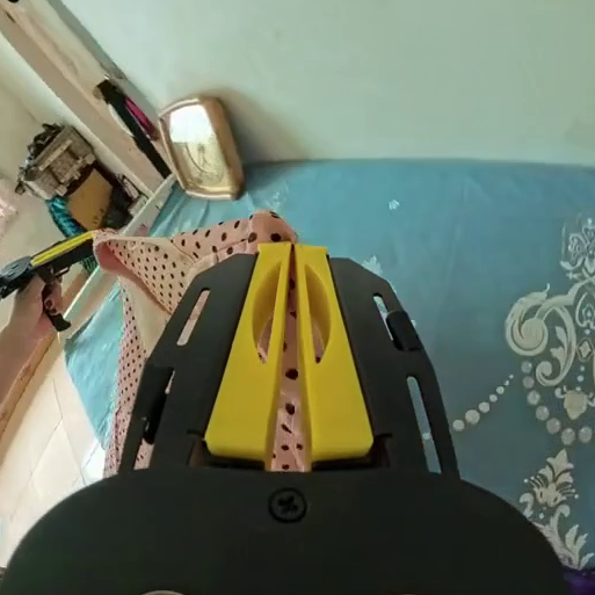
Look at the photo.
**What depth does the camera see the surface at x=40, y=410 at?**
Maybe 87.5 inches.

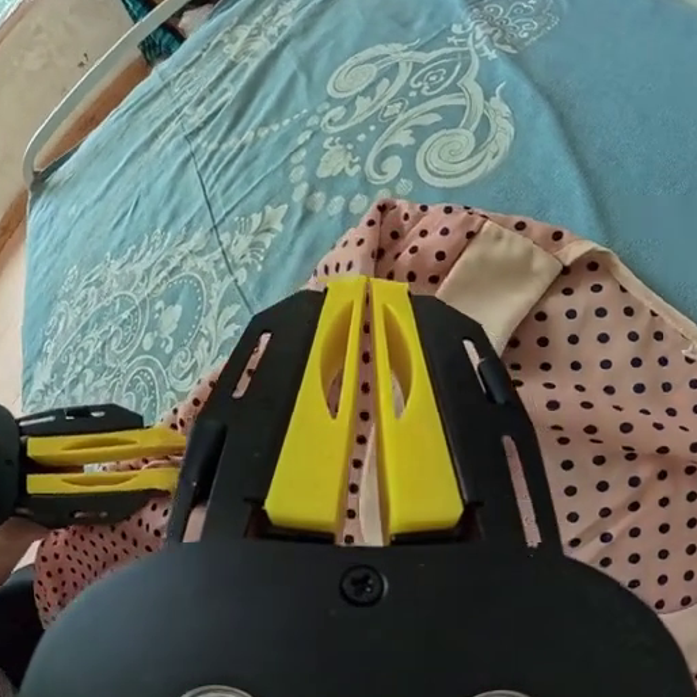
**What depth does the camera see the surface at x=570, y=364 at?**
Maybe 7.0 inches.

